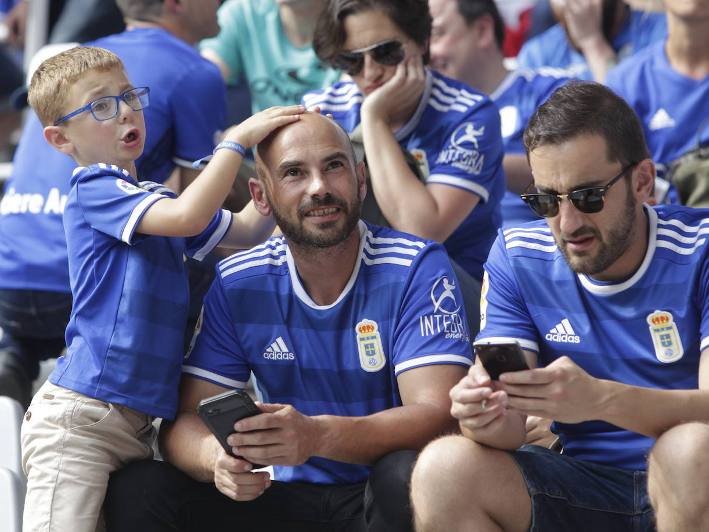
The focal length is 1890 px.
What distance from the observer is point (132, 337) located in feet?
16.7

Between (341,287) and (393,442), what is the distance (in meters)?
0.69

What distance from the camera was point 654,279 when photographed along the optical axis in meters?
4.86

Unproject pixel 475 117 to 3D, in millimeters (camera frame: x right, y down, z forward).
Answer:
(439, -539, 6886)

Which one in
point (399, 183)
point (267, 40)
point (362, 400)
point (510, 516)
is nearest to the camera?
point (510, 516)

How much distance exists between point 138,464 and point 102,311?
1.43 ft

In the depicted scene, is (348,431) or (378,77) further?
(378,77)

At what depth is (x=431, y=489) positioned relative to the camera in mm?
4392

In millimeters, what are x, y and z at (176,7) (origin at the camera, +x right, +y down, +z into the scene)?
(-748, -1083, 7948)

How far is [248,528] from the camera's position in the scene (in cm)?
525

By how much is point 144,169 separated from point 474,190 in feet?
4.37

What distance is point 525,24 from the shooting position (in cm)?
1277

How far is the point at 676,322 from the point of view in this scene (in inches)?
188

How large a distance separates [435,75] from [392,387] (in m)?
2.23

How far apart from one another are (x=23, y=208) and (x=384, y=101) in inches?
62.6

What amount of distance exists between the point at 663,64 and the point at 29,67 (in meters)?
4.03

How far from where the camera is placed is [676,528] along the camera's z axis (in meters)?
4.13

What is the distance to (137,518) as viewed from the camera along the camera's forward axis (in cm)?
494

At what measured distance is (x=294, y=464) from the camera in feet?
15.4

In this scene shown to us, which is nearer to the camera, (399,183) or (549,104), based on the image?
(549,104)

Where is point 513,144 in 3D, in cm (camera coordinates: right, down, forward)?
(72, -55, 859)

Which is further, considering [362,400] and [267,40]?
[267,40]

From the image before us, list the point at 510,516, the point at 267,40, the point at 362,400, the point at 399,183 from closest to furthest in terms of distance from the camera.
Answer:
the point at 510,516
the point at 362,400
the point at 399,183
the point at 267,40
